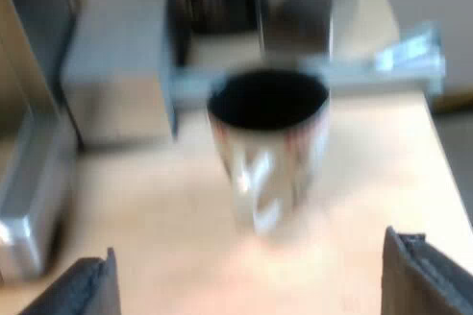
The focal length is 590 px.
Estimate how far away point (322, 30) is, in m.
0.568
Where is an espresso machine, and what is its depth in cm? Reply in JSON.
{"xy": [0, 134], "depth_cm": 46.0}
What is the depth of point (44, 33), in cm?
46.0
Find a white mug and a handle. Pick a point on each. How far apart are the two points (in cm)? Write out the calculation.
White mug: at (269, 113), depth ~ 43.6 cm
Handle: at (247, 179), depth ~ 36.8 cm
Difference across the image ~ 5.1 cm
Depth difference = 43.6 - 36.8 = 6.8 cm
Distance = sqrt(difference across the image**2 + depth difference**2) = sqrt(5.1**2 + 6.8**2) = 8.5 cm
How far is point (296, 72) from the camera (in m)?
0.407
